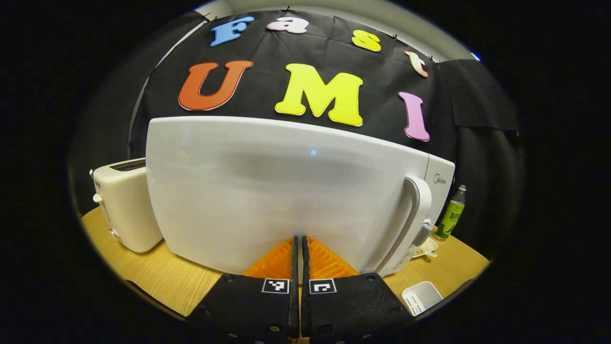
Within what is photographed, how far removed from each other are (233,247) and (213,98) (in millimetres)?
561

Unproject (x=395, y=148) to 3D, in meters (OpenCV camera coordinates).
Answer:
(0.082, -0.026, 0.117)

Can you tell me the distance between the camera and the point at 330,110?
1.661 ft

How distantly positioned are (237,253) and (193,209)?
75 millimetres

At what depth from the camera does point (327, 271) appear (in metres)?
0.08

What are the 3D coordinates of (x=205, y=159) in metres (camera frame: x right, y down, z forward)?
(-0.082, -0.015, 0.109)

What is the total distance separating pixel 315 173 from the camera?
118mm

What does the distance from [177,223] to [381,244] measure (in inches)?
9.69

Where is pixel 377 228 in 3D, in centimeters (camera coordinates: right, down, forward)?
(8.0, 6.5, 13.9)

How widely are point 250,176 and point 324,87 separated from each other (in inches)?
21.59

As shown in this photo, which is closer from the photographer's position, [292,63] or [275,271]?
[275,271]

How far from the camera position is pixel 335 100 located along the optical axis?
50.2 cm

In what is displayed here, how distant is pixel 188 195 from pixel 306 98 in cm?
51.7

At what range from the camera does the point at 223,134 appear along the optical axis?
104 millimetres

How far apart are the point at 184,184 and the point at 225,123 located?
78 millimetres

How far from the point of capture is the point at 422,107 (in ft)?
1.69

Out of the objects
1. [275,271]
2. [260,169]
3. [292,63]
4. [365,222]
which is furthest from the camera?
[292,63]

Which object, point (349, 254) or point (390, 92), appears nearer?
point (349, 254)

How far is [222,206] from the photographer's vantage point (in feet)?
0.40

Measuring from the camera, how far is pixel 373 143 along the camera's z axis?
0.12 meters

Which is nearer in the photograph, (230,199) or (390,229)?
(230,199)

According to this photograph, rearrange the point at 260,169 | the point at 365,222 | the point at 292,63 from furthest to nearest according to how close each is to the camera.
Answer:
the point at 292,63, the point at 365,222, the point at 260,169

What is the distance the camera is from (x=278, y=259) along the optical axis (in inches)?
3.87
